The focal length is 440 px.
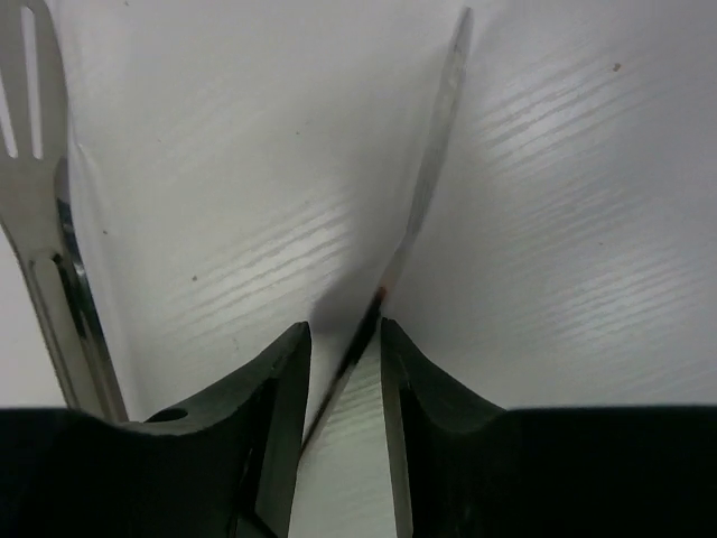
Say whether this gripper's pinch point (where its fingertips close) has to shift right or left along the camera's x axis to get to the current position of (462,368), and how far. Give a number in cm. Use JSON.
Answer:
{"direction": "right", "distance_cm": 4.0}

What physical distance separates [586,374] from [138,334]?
0.161 meters

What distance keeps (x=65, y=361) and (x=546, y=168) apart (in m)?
0.181

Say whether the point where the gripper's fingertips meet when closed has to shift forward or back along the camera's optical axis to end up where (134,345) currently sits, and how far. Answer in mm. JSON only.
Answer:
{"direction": "forward", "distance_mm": 21}

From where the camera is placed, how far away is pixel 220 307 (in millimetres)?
160

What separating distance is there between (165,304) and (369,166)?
0.091 m

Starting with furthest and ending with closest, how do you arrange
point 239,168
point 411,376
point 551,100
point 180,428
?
point 239,168
point 551,100
point 411,376
point 180,428

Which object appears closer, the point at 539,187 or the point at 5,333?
the point at 539,187

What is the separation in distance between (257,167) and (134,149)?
0.044 meters

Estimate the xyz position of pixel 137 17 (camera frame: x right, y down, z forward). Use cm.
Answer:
(-7.1, -8.1, 13.9)

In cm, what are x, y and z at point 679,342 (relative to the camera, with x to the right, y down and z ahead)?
(9.9, 2.2, 13.6)

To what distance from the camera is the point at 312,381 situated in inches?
6.35

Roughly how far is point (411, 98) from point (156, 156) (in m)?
0.087

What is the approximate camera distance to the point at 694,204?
0.126m

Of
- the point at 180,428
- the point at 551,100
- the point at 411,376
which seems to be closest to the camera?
the point at 180,428

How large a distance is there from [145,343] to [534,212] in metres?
0.147

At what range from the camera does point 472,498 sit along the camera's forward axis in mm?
37

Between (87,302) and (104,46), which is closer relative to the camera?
(104,46)

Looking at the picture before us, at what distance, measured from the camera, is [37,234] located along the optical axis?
0.157 metres

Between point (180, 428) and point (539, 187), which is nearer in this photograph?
point (180, 428)

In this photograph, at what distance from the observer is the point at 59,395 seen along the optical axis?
182mm

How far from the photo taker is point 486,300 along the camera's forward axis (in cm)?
14.3

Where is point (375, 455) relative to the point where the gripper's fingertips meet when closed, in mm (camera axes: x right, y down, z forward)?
(11, 49, 15)

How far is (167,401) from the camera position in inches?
6.85

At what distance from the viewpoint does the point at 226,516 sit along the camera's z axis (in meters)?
0.067

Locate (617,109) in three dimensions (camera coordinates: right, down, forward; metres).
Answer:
(0.073, -0.046, 0.123)

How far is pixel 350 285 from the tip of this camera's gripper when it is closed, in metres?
0.015
